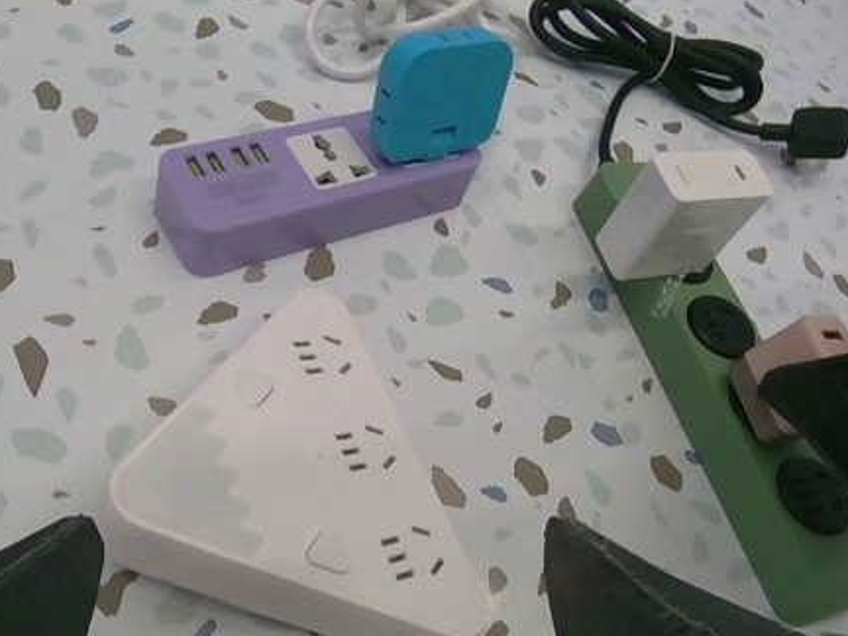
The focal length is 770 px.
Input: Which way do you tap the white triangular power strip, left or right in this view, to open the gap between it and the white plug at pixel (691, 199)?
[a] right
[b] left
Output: b
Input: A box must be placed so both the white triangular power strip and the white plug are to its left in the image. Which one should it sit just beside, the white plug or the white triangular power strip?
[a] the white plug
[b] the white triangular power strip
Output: a
